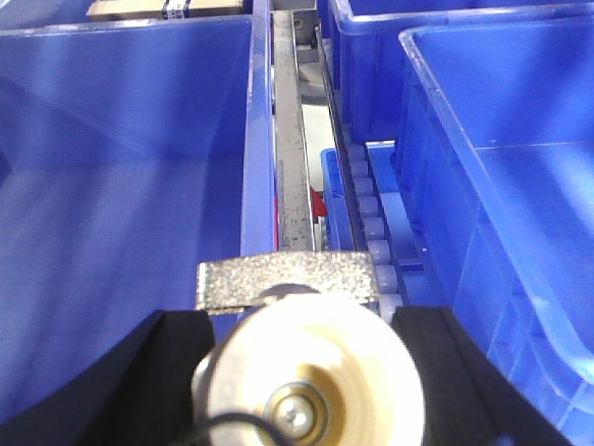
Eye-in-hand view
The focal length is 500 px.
Input: closest to cam between pixel column 413, row 153 and pixel column 108, row 423?
Output: pixel column 108, row 423
Input: Please identify which of pixel column 466, row 285 and pixel column 387, row 334 is nearest the camera.
Output: pixel column 387, row 334
Input: What depth does the camera see pixel column 448, row 290 at? In inches, please.
Output: around 17.7 inches
Input: How far is pixel column 104, row 280 from me, looking through this camera? In inches, please.
Output: around 19.6 inches
Input: Estimate depth: pixel column 178, row 313. In inches, please.
Output: around 4.3 inches
